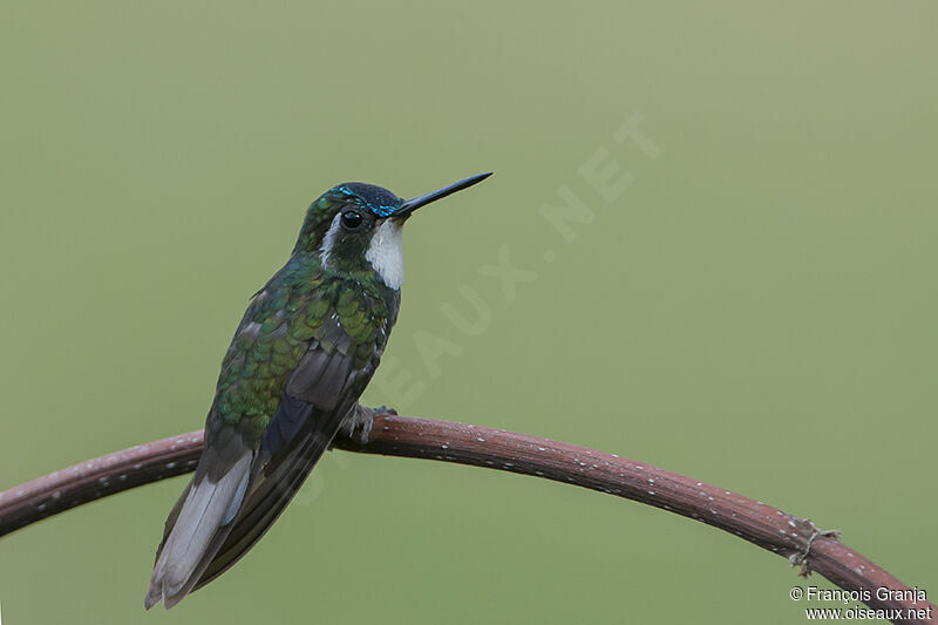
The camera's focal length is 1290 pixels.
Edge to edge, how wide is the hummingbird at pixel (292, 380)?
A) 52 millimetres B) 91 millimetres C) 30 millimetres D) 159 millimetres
C) 30 millimetres

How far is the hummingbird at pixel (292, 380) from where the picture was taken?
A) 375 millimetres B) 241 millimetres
B) 241 millimetres

